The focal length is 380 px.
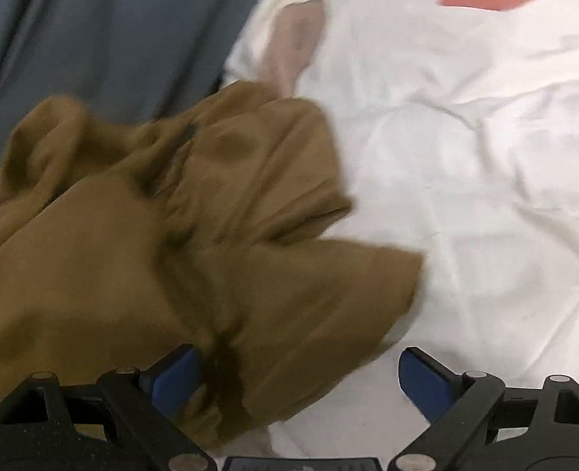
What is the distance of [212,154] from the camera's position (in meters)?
0.231

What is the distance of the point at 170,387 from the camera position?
0.097 meters

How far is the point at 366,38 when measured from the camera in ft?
0.814

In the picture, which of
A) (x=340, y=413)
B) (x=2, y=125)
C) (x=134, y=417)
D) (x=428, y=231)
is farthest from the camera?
(x=2, y=125)

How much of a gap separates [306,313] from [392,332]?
38 millimetres

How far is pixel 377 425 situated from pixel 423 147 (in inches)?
5.54

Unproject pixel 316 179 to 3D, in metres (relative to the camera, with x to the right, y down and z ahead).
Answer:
(0.014, -0.030, 0.205)

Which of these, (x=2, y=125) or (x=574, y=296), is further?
(x=2, y=125)

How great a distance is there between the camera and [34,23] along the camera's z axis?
0.289m

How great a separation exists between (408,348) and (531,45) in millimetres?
194

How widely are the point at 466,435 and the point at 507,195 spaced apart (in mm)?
131

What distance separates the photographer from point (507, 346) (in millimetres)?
126

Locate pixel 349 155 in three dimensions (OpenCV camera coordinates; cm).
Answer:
(3.5, -4.7, 22.3)

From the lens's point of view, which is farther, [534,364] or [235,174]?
[235,174]

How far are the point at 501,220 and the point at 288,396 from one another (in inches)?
4.75

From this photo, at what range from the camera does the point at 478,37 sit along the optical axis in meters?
0.194

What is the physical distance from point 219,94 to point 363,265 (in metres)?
0.240

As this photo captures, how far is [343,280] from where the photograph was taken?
0.159m

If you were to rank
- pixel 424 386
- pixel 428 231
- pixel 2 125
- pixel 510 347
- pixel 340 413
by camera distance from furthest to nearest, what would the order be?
pixel 2 125
pixel 428 231
pixel 340 413
pixel 510 347
pixel 424 386

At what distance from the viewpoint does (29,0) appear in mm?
278

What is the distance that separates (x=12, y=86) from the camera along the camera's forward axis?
0.308 m

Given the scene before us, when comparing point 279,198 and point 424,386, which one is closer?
point 424,386

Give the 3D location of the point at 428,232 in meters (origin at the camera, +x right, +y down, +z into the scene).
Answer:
(0.065, -0.002, 0.172)
